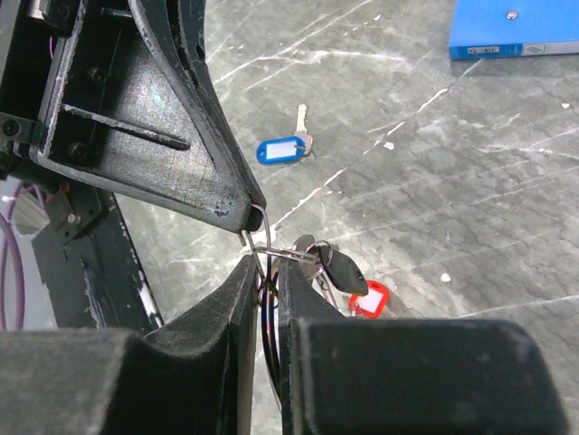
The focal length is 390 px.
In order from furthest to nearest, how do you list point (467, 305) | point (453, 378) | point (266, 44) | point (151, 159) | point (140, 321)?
point (266, 44)
point (140, 321)
point (467, 305)
point (151, 159)
point (453, 378)

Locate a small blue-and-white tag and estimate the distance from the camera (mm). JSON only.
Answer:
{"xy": [280, 148], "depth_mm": 351}

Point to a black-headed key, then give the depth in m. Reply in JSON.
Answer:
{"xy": [342, 270], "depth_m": 0.180}

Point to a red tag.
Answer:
(370, 300)

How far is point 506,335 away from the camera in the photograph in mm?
33

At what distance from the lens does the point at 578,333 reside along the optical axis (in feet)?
0.77

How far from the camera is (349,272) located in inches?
7.42

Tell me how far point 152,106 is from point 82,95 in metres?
0.03

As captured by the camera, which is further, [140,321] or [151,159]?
[140,321]

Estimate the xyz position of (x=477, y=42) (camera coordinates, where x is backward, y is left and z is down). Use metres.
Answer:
(-0.287, -0.138, -0.129)

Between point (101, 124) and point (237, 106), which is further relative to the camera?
point (237, 106)

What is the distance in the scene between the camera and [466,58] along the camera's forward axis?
0.30 m

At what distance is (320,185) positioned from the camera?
1.087 feet

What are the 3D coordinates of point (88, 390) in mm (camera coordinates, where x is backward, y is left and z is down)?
(-31, 16, 14)

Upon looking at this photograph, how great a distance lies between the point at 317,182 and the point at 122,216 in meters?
0.22

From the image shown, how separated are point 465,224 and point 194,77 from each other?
211 millimetres

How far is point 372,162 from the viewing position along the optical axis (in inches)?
12.49

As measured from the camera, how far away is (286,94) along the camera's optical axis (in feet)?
1.22

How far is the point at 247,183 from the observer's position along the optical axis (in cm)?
14.1
